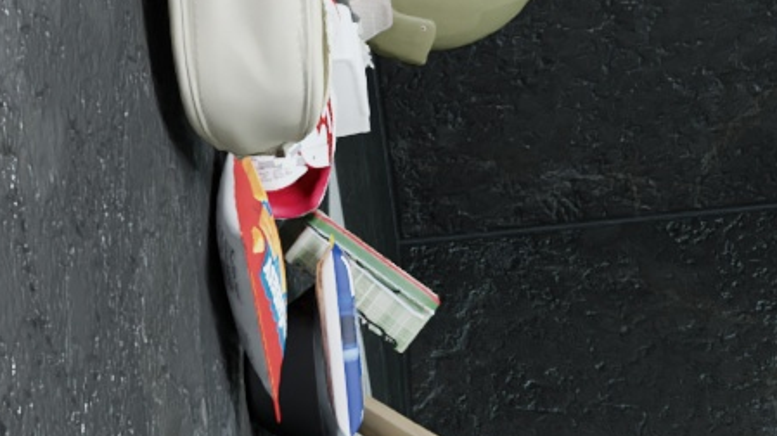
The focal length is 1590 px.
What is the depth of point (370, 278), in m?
1.199
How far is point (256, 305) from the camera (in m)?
0.997
